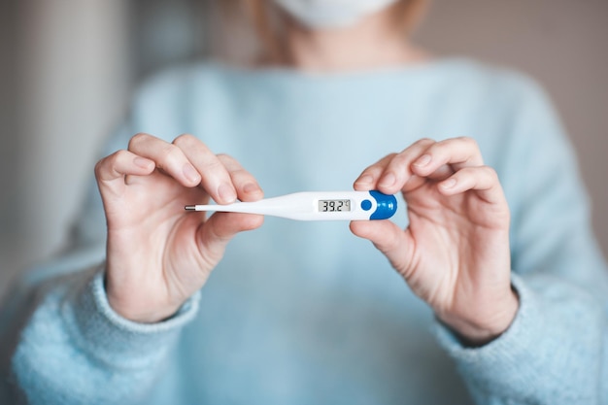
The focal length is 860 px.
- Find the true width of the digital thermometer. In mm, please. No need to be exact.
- 16 millimetres
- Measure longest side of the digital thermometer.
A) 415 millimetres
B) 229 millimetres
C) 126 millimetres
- C
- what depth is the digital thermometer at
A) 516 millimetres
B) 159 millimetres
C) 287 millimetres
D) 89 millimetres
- A
